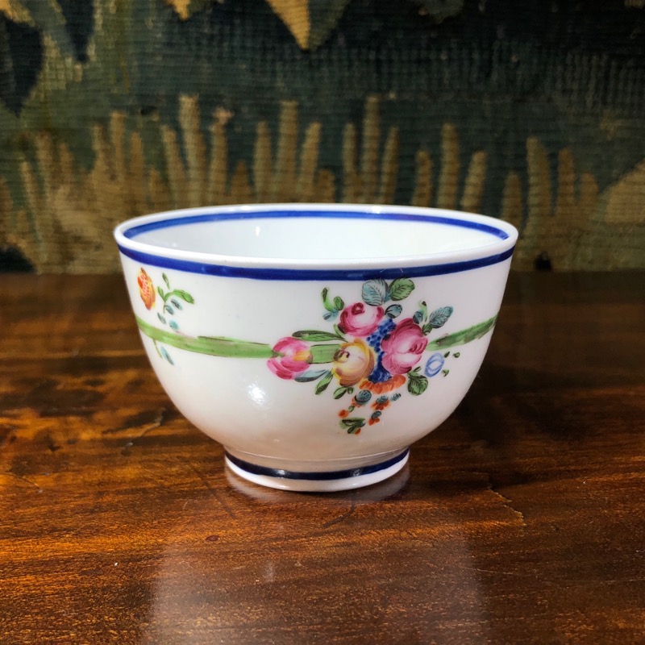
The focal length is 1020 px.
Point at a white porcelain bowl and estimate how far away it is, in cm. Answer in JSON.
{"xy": [314, 330], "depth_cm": 20.5}
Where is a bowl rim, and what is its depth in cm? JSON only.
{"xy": [317, 264], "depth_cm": 19.8}
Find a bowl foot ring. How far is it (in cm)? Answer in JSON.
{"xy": [318, 477], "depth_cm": 23.3}
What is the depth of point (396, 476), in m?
0.24
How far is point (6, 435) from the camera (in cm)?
26.6
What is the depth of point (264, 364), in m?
0.21
